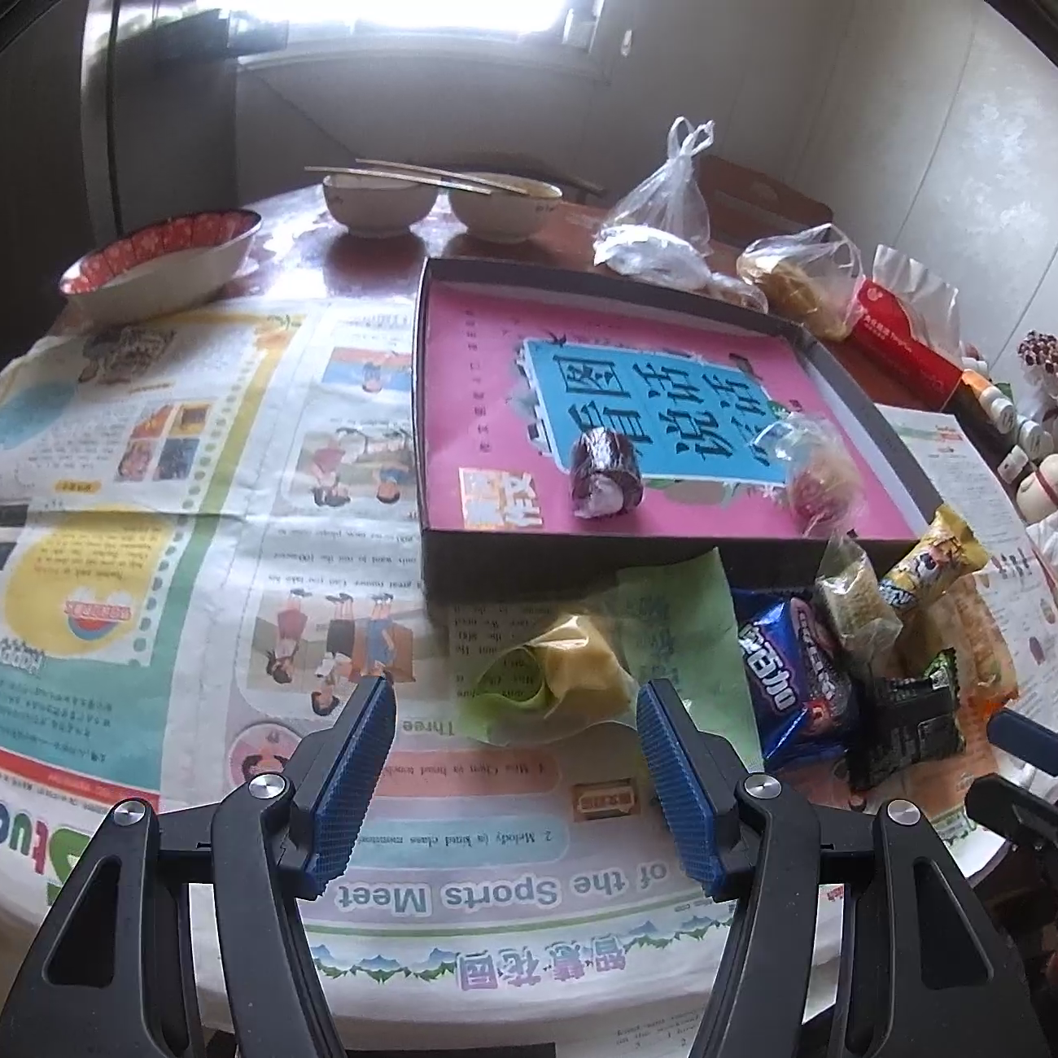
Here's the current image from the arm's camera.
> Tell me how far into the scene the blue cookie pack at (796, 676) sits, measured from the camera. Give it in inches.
5.6 in
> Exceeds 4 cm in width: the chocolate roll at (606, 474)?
no
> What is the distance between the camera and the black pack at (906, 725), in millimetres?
151 mm
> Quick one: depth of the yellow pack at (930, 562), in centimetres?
17.5 cm
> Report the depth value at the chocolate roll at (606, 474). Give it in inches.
7.3 in
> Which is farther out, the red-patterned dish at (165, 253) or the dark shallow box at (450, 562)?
the red-patterned dish
